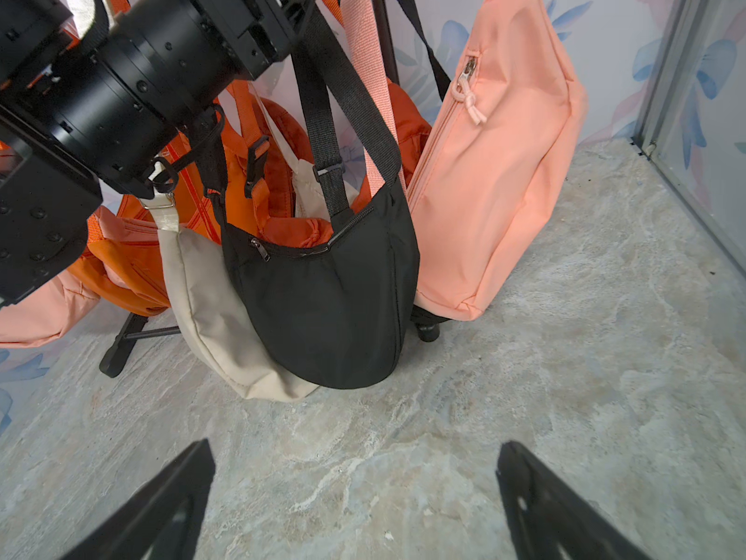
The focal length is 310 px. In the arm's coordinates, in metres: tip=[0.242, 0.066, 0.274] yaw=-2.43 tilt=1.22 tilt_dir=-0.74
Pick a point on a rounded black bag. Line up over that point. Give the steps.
Rounded black bag: at (325, 299)
Where the gripper would land: (453, 545)
Offset right in the picture ≈ -0.087 m
Offset up in the picture ≈ 0.185 m
Picture right, in the arm's axes = (cos(yaw), sin(yaw)) = (cos(-2.43), sin(-2.43)) = (-0.757, -0.653)
Picture up, in the arm's axes = (-sin(yaw), cos(yaw)) = (0.653, -0.757)
Move = offset right × picture right + offset up × picture up = -0.087 × (-0.757, -0.653) + 0.185 × (0.653, -0.757) = (0.187, -0.083) m
Goal = tip + move = (0.242, 0.066) + (0.187, -0.083) = (0.429, -0.017) m
Distance to move = √(0.187² + (-0.083)²) = 0.205 m
Lined up already (within 0.02 m)? 0.205 ≥ 0.02, so no
